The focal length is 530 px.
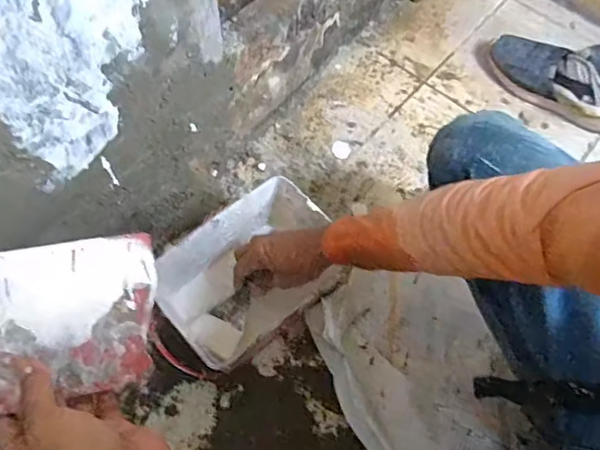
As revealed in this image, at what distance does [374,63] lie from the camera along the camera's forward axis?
1.002 m

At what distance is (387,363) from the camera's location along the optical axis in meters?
0.741

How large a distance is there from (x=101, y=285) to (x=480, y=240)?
1.075 ft

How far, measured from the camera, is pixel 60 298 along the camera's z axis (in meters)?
0.437

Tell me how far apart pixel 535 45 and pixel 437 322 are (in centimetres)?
55.0

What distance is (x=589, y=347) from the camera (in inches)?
18.69

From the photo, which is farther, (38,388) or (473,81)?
(473,81)

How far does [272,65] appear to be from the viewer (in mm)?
838

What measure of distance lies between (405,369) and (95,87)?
1.763ft

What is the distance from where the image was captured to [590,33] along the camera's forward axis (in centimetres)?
104.7

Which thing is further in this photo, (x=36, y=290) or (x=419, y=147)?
(x=419, y=147)

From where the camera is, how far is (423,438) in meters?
0.680

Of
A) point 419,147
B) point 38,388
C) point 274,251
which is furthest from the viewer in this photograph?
point 419,147

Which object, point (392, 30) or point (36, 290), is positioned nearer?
point (36, 290)

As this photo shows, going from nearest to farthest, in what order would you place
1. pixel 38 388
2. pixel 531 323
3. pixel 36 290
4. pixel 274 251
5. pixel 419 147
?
pixel 38 388 < pixel 36 290 < pixel 531 323 < pixel 274 251 < pixel 419 147

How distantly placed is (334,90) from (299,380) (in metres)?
0.518

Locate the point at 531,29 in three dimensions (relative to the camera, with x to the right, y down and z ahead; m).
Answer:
(0.461, -0.390, 1.068)

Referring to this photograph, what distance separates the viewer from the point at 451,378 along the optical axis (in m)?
0.736

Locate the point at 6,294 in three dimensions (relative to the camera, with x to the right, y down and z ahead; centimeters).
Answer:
(-23.9, 5.7, 42.3)

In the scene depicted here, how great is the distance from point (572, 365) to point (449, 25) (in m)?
0.780

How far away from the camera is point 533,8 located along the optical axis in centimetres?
107.9

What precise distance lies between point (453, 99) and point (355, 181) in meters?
0.251

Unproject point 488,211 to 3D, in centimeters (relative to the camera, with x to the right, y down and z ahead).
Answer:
(15.9, -1.1, 45.5)
